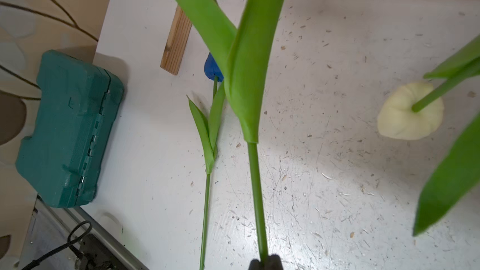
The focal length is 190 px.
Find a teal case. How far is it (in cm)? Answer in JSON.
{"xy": [60, 156], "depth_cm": 32.9}
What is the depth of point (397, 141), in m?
0.195
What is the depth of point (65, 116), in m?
0.331
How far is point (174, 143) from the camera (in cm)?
30.3
